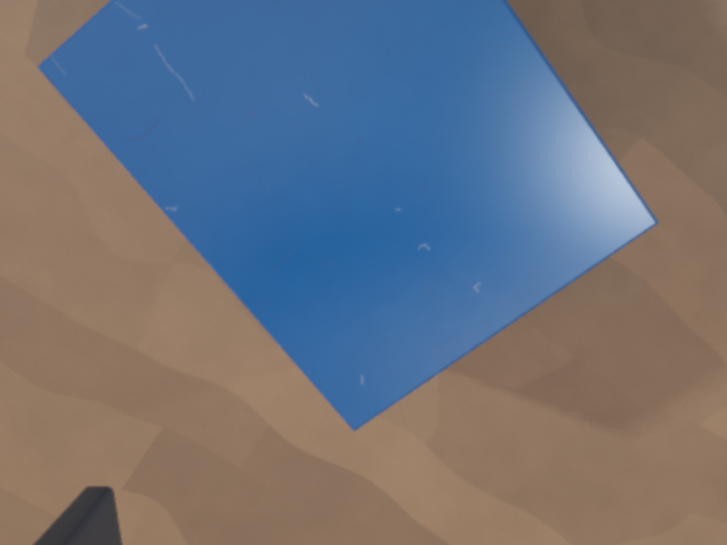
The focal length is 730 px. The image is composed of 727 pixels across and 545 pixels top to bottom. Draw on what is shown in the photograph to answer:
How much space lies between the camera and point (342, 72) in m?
0.15

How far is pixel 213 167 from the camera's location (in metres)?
0.16

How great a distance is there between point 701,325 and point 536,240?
0.304ft

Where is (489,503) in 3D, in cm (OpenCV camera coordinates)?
(4.3, 7.8, 24.3)

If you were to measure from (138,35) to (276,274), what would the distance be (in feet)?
0.19

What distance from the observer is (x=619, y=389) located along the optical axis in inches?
8.93

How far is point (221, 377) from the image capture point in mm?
240

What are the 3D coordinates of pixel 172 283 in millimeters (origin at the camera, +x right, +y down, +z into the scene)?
(-59, 3, 232)

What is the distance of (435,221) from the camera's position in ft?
0.52

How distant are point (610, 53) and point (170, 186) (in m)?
0.12

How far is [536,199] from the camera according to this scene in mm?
156

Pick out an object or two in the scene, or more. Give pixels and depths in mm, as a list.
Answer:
- box (350, 131): 156 mm

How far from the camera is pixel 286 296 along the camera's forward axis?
0.552ft

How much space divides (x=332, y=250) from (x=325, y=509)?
4.80 inches

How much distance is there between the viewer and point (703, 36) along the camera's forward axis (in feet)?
0.64
